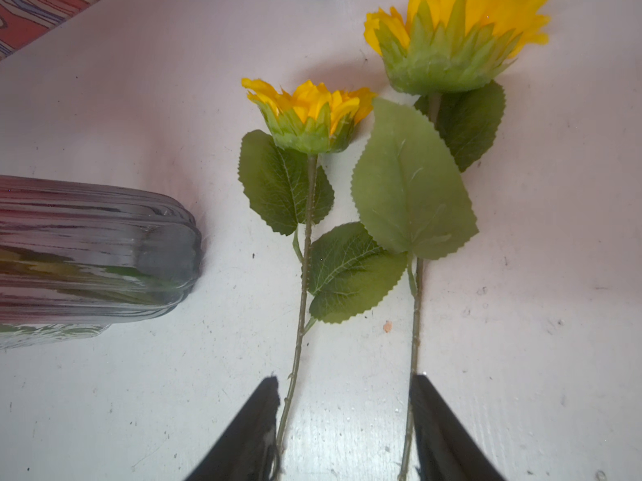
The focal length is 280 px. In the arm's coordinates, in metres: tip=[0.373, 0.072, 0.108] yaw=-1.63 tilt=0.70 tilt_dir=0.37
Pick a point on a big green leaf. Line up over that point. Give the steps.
Big green leaf: at (355, 273)
Where the gripper would land: (395, 338)
Gap right in the image ≈ -0.020 m
Gap up in the image ≈ 0.040 m
Image right, in the arm's axes = (cos(yaw), sin(yaw)) = (cos(-1.63), sin(-1.63)) = (-0.059, -0.998)
Image up, in the arm's axes = (-sin(yaw), cos(yaw)) = (0.998, -0.059)
Move = gap right * image right + gap up * image up = -0.020 * (-0.059, -0.998) + 0.040 * (0.998, -0.059) = (0.041, 0.018) m
Target = tip + move = (0.373, 0.072) + (0.041, 0.018) = (0.414, 0.090) m
Distance to move = sqrt(0.041^2 + 0.018^2) = 0.045 m
Lined up before moving (within 0.02 m)? 0.045 >= 0.02, so no
